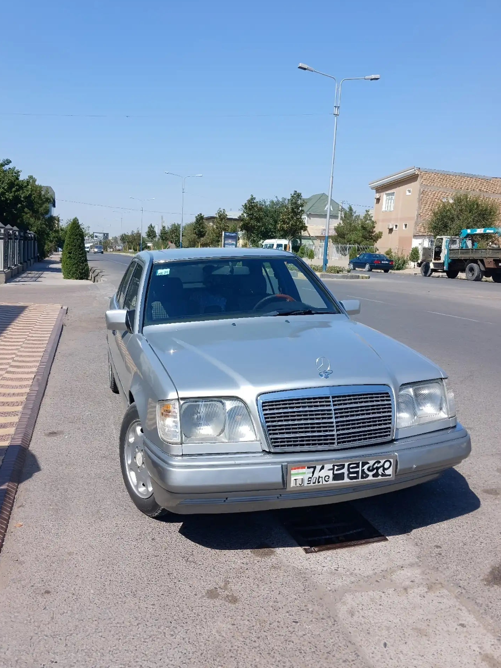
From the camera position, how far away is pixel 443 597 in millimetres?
3032

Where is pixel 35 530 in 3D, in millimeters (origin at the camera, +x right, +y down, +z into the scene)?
(-1273, 1163, 3681)

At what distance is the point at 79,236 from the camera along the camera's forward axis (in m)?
26.1

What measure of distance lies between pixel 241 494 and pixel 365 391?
857 mm

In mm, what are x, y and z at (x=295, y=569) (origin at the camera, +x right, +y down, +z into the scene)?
(236, 1229, 3278)

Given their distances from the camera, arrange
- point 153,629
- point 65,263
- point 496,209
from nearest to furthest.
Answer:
point 153,629 → point 65,263 → point 496,209

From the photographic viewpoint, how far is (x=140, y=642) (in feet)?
8.69

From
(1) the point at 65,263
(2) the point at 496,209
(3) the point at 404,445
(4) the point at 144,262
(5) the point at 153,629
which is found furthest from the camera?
(2) the point at 496,209

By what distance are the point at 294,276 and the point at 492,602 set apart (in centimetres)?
305

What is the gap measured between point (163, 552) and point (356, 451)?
1.20 metres

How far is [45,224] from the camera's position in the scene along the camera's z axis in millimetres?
52088

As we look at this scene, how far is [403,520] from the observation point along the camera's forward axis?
12.7 ft

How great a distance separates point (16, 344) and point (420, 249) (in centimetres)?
3938

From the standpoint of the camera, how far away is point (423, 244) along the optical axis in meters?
41.3

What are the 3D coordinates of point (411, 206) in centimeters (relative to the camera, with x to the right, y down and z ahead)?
(1515, -1201, 5917)

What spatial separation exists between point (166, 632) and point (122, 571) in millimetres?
591

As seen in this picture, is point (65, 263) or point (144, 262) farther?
point (65, 263)

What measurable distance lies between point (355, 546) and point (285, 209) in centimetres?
5213

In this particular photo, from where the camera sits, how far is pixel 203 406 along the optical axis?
3.25 metres

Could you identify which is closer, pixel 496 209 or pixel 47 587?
pixel 47 587

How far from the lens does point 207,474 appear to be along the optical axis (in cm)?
311

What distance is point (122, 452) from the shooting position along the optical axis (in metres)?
4.09

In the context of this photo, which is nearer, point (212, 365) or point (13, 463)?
point (212, 365)
